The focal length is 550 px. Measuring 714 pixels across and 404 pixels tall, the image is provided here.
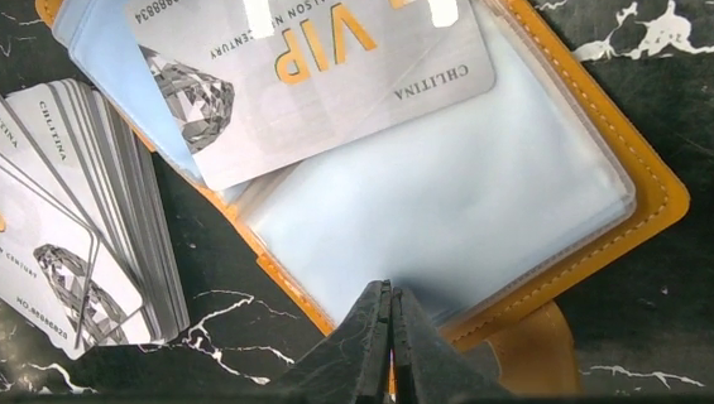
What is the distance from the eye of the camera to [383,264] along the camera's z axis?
148 mm

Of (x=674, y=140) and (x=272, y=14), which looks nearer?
(x=674, y=140)

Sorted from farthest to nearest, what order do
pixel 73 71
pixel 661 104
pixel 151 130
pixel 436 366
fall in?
pixel 73 71 > pixel 151 130 > pixel 661 104 > pixel 436 366

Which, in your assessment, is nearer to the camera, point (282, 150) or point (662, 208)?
point (662, 208)

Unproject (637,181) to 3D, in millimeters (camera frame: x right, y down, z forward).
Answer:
(61, -5, 115)

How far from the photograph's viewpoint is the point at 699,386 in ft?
0.405

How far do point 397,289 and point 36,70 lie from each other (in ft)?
0.484

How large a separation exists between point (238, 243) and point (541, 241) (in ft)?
0.314

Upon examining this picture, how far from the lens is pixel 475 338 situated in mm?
141

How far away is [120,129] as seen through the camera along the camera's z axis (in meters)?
0.176

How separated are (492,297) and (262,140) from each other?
7.3cm

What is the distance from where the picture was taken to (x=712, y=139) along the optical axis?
10.9 cm

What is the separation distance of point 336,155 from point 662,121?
0.252ft

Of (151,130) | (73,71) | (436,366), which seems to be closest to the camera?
(436,366)

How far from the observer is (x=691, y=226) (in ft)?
0.377

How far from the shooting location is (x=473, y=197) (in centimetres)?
12.9

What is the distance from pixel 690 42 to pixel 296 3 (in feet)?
0.285

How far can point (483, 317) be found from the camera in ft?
0.452

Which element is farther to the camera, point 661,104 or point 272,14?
point 272,14

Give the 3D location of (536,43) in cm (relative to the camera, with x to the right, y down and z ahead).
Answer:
(3.9, -3.4, 11.8)

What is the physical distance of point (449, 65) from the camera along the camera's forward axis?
123mm

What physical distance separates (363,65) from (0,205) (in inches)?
5.36

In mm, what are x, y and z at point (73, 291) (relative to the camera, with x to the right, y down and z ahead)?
(-92, 29, 184)
